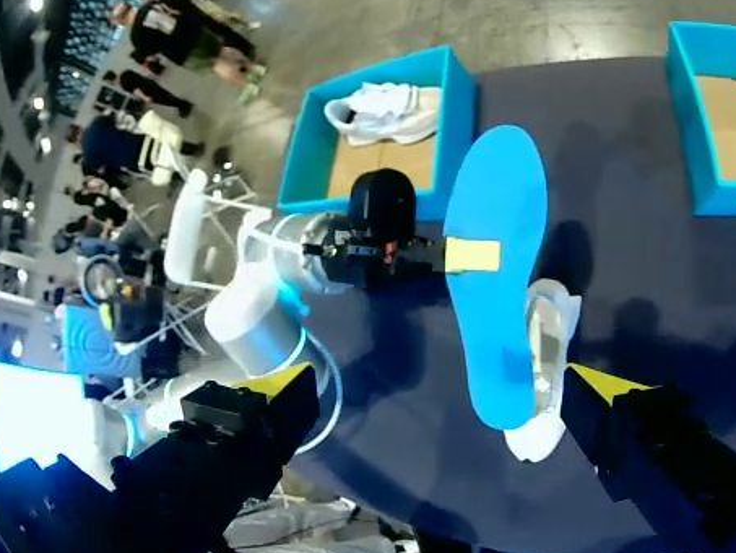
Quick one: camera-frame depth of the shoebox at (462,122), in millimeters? Roughly 560 mm.
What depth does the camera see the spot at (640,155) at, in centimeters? It's 40.7 cm away.
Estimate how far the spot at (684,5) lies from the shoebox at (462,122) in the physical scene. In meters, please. Roughly 1.797 m.
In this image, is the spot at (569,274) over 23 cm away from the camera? Yes
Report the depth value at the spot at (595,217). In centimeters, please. Roughly 45.4 cm.
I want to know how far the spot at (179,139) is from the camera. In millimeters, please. Close to 2243 mm.
